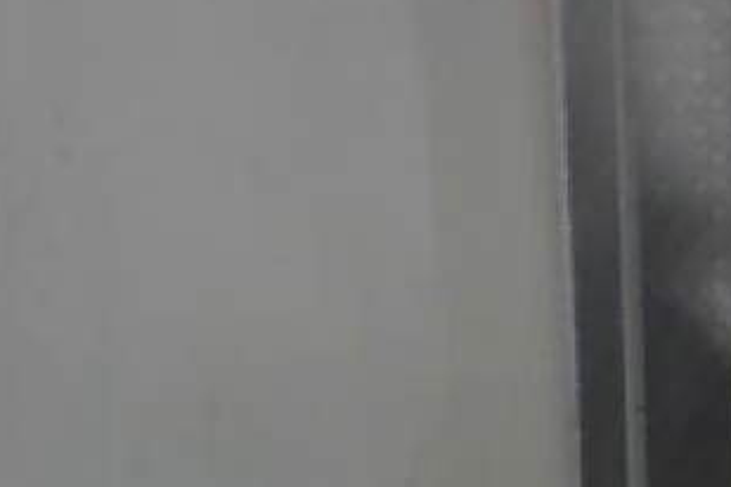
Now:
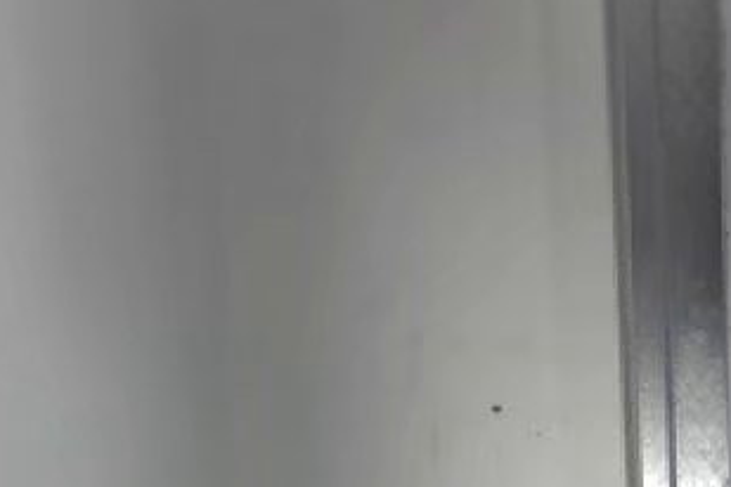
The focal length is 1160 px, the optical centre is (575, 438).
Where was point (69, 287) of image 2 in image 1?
out of view
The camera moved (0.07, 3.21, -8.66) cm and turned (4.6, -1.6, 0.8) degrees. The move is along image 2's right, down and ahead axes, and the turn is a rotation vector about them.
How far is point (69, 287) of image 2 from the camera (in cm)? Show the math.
Match in image 1: out of view, so can't triangulate
Depth ≈ 20.2 cm
